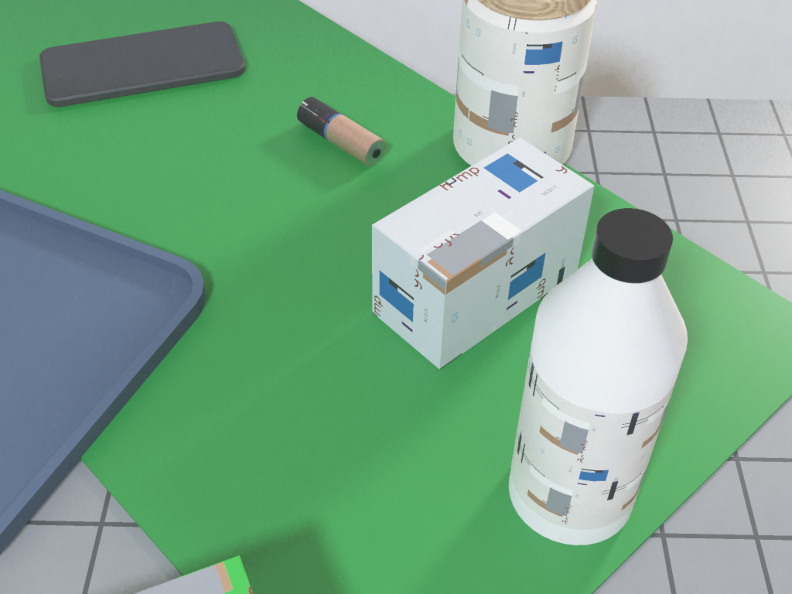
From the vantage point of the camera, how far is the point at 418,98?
2.545 feet

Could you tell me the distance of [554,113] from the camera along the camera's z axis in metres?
0.670

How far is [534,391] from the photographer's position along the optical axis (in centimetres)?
46.3

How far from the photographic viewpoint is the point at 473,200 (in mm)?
585

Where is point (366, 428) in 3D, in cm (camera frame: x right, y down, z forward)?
(-1.6, 7.3, 56.6)

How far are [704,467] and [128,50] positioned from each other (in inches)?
20.88

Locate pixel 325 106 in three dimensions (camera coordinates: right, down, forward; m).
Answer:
(-0.050, -0.136, 0.733)

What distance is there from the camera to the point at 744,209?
69.8cm

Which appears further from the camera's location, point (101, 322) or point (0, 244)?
point (0, 244)

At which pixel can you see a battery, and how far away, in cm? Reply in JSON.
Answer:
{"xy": [341, 131], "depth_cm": 71.7}

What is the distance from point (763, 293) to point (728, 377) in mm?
76

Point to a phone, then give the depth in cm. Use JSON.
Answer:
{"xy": [140, 63], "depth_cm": 78.8}

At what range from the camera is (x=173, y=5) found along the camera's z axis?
862 mm

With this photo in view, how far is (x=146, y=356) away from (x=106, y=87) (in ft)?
0.896

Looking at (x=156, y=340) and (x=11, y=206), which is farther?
(x=11, y=206)

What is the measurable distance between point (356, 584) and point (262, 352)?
159 mm

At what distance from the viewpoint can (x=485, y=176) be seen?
60.0 centimetres

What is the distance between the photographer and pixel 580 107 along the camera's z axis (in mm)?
775

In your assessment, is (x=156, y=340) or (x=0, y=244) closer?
(x=156, y=340)
